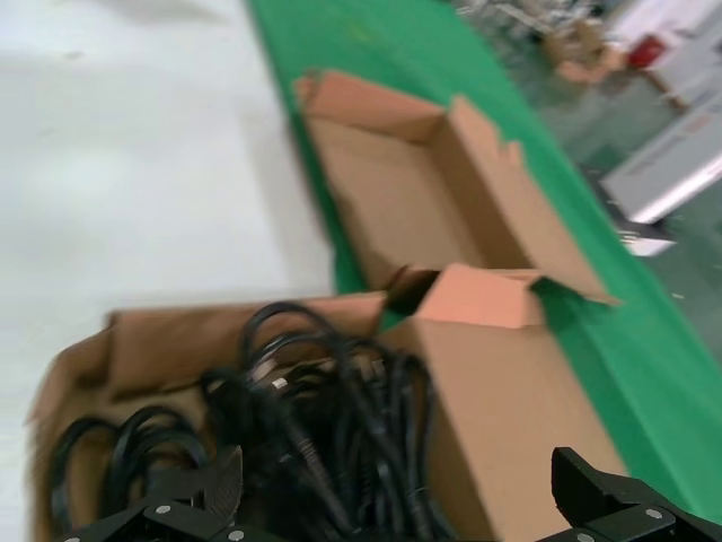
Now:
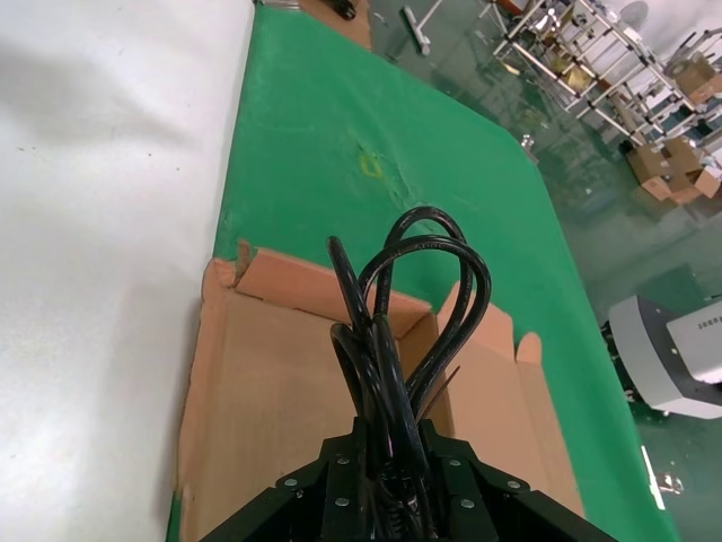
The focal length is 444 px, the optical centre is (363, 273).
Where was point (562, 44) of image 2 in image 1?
out of view
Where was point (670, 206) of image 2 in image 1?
[583, 88]
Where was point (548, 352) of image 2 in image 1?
[527, 157]
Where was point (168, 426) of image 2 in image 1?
[307, 192]
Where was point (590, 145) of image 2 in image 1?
[504, 43]
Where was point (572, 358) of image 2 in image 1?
[545, 161]
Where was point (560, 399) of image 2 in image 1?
[544, 185]
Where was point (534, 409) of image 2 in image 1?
[529, 190]
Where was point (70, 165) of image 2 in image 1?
[157, 36]
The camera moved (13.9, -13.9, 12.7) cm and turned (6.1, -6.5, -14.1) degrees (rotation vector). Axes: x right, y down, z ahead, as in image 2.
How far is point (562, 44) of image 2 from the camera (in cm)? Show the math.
Same point in image 1: out of view, so can't triangulate
Depth by eye ≈ 395.9 cm
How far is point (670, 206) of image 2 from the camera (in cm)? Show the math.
Same point in image 1: (583, 88)
Lens distortion: small
Corrected for the turn = (583, 88) rotated by (-6.1, 6.5, 14.1) degrees = (676, 197)
Disparity in y = 197 - 206 = -9 px, too small to triangulate
Depth by eye ≈ 448.0 cm
